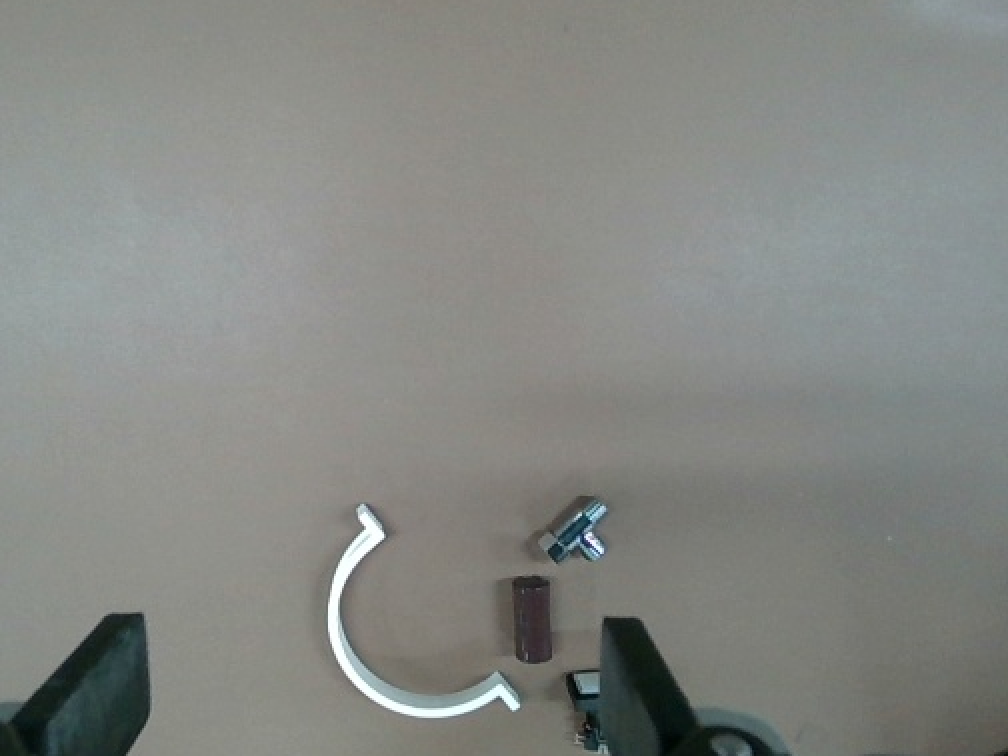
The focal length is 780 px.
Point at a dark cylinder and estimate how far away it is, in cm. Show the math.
Location: (533, 645)
Opposite edges: (530, 576), (533, 662)
Size in the image = √((533 - 530)² + (662 - 576)²) = 86 px
Actual size ≈ 6.6 cm
Distance = focal length · actual size / size in the image = 780 · 6.6 / 86 = 59.9 cm
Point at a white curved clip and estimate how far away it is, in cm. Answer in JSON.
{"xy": [419, 705], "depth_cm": 60.7}
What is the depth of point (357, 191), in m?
0.597
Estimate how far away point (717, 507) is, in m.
0.624
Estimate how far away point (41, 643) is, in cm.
60.7
